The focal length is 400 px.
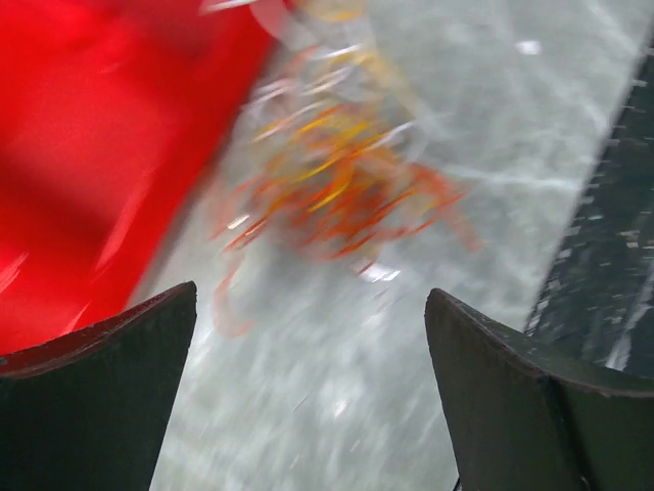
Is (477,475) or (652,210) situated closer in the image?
(477,475)

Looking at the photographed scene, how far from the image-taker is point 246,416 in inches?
11.01

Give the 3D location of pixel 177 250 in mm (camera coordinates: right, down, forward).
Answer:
(-98, 1, 265)

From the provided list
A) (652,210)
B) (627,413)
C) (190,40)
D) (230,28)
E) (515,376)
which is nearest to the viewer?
(627,413)

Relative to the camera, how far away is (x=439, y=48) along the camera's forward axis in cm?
25.6

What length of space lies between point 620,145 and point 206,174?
277mm

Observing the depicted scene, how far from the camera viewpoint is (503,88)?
10.26 inches

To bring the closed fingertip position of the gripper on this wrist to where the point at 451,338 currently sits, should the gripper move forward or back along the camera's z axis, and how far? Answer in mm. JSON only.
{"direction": "back", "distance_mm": 33}

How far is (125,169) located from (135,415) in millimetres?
197

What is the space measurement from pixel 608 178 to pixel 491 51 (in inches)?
4.61

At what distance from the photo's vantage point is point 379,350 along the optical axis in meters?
0.278

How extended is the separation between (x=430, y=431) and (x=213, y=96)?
0.862 ft

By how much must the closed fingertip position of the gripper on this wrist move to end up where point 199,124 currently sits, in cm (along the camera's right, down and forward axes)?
(-6.3, -8.5, 6.8)

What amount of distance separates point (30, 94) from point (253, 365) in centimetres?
22.6

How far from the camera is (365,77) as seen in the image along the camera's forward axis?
25.7 centimetres

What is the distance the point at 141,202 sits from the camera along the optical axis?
21.7 centimetres

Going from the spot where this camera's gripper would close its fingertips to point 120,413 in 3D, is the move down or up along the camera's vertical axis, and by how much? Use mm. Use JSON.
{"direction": "down", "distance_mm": 22}

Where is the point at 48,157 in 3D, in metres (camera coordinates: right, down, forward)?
(-0.178, -0.058, 0.254)

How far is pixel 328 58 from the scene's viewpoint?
255 millimetres

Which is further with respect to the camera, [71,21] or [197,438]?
[197,438]

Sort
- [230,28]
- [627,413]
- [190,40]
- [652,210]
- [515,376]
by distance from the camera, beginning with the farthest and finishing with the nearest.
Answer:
[652,210]
[190,40]
[230,28]
[515,376]
[627,413]

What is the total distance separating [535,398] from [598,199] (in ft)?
0.841

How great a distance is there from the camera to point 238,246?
266mm

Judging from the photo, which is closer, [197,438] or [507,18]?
[507,18]

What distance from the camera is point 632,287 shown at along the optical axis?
0.276m

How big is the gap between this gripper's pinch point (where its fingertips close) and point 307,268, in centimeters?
12.0

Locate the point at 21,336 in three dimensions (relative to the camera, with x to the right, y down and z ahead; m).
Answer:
(-0.161, 0.047, 0.210)
